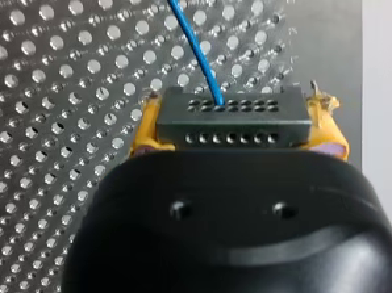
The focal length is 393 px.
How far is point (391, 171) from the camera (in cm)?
53.6
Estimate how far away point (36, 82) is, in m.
0.284
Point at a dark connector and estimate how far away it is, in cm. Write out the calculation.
Location: (234, 122)
Edge pixels: (157, 118), (309, 118)
Span in pixels = 309 − 157 = 152 px
Real span ≈ 4.7 cm
Depth = focal length × real span / span in pixels = 393 × 4.7 / 152 = 12.2 cm
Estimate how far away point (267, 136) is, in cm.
12.3
